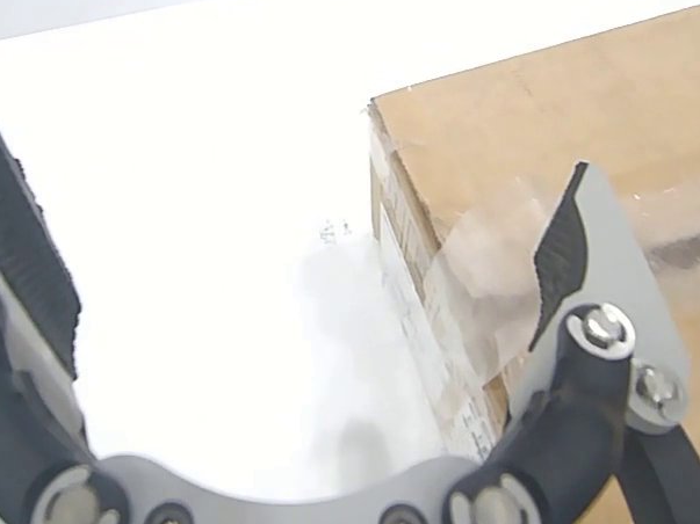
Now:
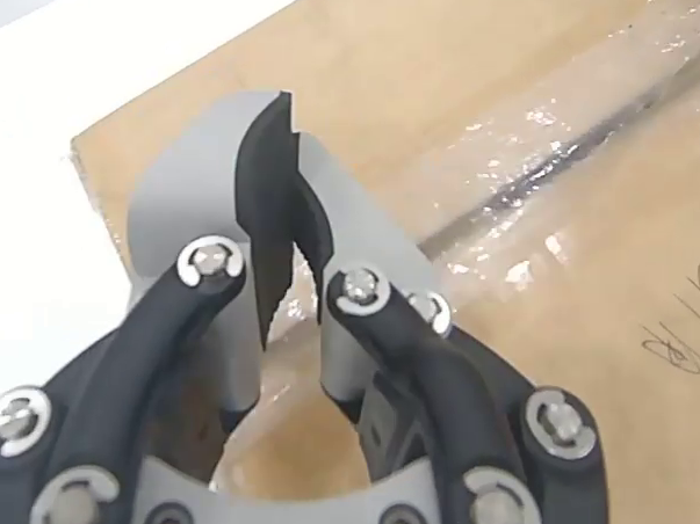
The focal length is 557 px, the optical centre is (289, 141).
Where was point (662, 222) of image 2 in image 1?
out of view
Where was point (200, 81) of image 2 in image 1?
[490, 74]
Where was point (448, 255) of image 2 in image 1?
out of view
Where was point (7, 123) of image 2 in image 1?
[210, 74]
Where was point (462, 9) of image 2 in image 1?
out of view
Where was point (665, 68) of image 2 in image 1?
out of view
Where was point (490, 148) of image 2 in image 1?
out of view
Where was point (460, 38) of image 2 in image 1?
out of view
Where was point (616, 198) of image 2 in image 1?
out of view
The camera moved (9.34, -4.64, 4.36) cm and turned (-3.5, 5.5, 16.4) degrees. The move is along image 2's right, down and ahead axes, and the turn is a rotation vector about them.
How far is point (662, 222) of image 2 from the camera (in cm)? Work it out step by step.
Same point in image 1: out of view, so can't triangulate
Estimated depth: about 17.0 cm
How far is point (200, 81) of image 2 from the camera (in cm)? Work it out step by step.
Same point in image 1: (490, 74)
Lens distortion: small
Without the rotation = (490, 74) rotated by (3.5, -5.5, -16.4) degrees = (403, -4)
Disparity in x = 403 - 200 = 203 px
Pixels from centre = 403 - 289 = 114 px
Depth = (focal length * move right - pixels from centre * move ahead) / disparity = (557 * 9.34 - 114 * 4.36) / 203 = (5202.38 - 497.04) / 203 = 4705.34 / 203 = 23.2 cm
